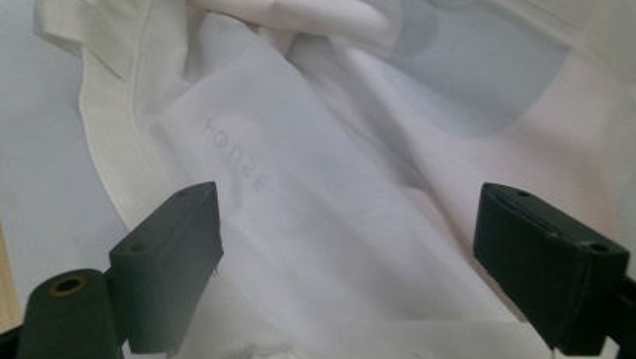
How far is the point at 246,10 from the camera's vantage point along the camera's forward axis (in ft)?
0.765

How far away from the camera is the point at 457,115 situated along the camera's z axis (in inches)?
7.45

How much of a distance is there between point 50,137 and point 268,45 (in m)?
0.189

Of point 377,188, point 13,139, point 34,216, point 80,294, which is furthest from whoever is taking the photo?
point 13,139

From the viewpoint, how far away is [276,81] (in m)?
0.168

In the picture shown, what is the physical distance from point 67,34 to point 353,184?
16.7 centimetres

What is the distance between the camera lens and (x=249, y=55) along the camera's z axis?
183mm

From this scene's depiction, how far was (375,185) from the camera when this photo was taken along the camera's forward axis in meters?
0.142

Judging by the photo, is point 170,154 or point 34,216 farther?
point 34,216

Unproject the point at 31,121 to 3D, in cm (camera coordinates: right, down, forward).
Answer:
(-22.4, -4.5, 26.0)

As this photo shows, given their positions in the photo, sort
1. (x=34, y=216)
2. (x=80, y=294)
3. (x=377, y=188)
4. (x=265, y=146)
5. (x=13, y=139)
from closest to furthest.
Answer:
(x=80, y=294), (x=377, y=188), (x=265, y=146), (x=34, y=216), (x=13, y=139)

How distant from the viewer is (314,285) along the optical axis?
0.151 meters

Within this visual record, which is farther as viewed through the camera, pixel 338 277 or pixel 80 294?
pixel 338 277

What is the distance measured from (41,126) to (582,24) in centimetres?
34.5

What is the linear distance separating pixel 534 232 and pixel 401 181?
11.9 centimetres

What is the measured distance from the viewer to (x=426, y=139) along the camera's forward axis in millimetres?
181

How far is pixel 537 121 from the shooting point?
16.5 centimetres

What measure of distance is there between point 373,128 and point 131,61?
15.4cm

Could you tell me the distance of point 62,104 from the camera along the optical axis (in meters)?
0.267

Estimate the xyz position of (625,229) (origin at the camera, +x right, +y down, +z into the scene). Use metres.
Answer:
(0.123, 0.020, 0.134)

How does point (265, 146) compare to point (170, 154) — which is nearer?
point (265, 146)

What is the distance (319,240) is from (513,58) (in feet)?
0.437

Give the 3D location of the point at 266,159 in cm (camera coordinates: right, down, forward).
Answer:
(-2.5, -1.0, 16.4)
